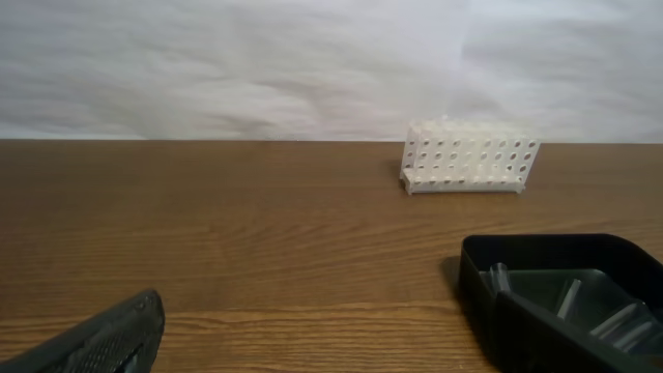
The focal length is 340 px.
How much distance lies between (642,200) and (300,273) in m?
0.53

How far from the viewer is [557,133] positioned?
0.67 metres

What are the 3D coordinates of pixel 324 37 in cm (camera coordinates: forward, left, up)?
(54.2, -0.1, 24.2)

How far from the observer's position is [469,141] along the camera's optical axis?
45.4 cm

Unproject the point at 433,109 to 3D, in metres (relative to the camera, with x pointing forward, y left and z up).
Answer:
(0.621, -0.203, 0.145)

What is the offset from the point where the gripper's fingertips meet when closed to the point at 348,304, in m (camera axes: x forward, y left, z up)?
(0.216, -0.023, -0.073)

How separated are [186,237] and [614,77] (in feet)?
2.55

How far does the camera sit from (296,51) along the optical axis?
55.0cm

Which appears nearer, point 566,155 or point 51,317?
point 51,317

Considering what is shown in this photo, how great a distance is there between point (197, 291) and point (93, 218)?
0.20 meters

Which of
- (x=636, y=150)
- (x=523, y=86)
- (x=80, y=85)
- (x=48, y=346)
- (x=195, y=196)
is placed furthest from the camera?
(x=636, y=150)

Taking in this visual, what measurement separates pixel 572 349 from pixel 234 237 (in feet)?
1.17

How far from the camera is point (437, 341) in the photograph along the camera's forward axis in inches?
11.08

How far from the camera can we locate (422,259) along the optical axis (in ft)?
1.21

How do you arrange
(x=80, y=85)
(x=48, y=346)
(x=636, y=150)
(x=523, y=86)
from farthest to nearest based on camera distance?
(x=636, y=150) → (x=523, y=86) → (x=80, y=85) → (x=48, y=346)

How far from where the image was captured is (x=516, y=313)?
81 mm

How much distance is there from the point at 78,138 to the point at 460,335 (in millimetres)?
682

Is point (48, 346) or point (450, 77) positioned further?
point (450, 77)

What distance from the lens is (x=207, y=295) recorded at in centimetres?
31.3

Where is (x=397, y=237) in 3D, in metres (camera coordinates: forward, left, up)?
(0.399, -0.087, -0.060)

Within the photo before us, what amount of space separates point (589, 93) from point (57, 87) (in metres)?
0.95

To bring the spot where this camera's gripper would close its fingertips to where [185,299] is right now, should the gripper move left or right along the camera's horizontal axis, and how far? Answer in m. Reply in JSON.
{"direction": "left", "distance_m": 0.128}

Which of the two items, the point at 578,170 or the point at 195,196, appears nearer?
the point at 195,196

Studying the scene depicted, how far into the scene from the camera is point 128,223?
0.40 m

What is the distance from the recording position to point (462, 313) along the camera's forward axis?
0.31 metres

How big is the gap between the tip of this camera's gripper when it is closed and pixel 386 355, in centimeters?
20.5

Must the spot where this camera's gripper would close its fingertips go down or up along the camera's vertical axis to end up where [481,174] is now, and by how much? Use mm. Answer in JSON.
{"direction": "up", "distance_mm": 54}
